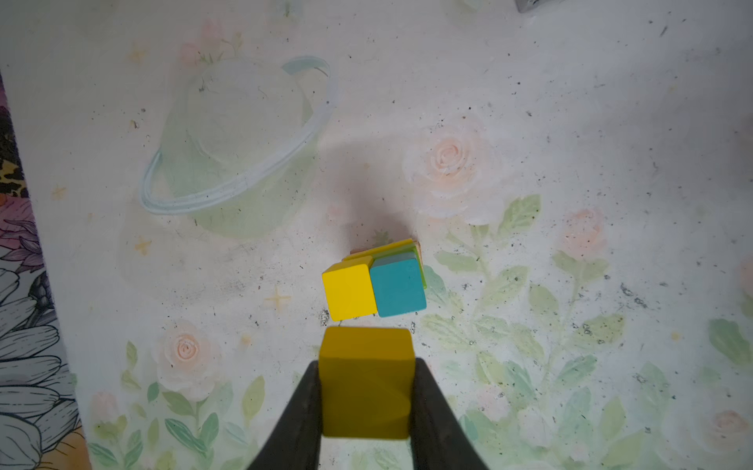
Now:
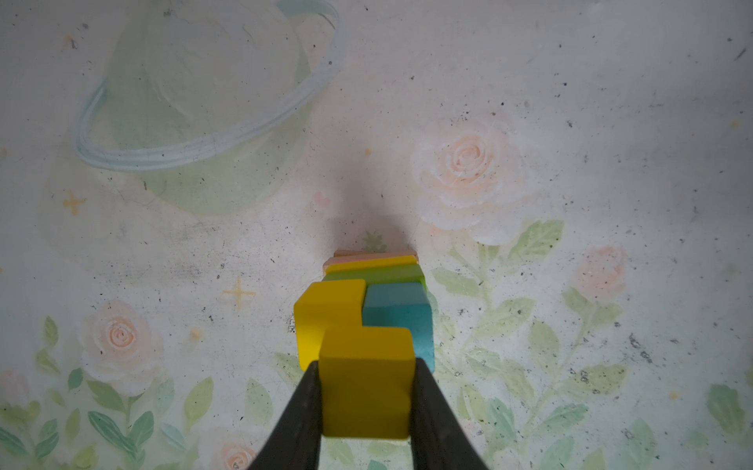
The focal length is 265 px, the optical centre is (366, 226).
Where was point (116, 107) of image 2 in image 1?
[170, 165]
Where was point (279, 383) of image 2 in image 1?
hidden
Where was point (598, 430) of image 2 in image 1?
[611, 378]
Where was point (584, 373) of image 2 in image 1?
[586, 325]
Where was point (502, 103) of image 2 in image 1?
[470, 108]
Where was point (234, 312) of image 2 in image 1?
[275, 316]
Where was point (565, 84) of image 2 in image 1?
[518, 83]
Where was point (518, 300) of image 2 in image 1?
[513, 269]
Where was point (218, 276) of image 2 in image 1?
[259, 287]
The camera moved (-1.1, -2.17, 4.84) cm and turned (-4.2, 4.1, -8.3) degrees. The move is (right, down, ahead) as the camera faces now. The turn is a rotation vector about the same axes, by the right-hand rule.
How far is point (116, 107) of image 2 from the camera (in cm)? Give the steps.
In image 1: (170, 165)
Lens distortion: small, but non-square pixels can throw off triangulation
Estimated depth ≈ 25.0 cm
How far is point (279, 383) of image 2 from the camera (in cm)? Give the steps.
In image 1: hidden, so can't triangulate
Estimated depth ≈ 26.8 cm
